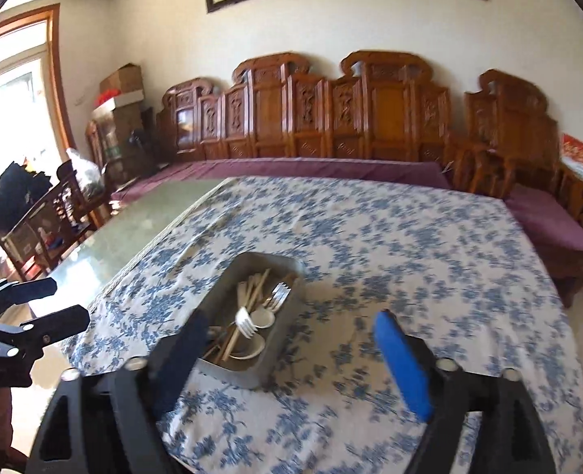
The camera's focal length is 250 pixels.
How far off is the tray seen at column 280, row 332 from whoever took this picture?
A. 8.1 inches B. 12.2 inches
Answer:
B. 12.2 inches
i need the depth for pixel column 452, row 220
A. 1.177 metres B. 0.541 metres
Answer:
B. 0.541 metres
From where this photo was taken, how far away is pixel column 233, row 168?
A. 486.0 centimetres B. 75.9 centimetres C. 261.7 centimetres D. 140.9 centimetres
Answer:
D. 140.9 centimetres
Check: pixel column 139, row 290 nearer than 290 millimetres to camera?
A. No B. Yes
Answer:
A. No
